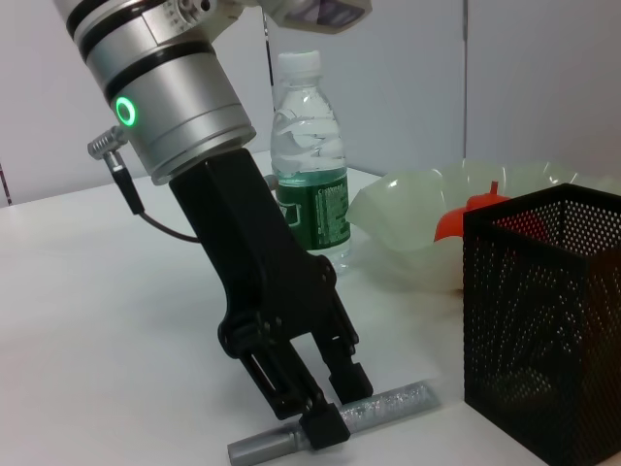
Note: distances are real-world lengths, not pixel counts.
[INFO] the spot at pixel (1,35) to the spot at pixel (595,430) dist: 762 mm
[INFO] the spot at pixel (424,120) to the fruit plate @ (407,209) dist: 166 mm
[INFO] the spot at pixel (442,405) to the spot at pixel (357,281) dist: 168 mm
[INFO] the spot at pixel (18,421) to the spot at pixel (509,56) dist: 489 mm
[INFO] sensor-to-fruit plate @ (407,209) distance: 542 mm
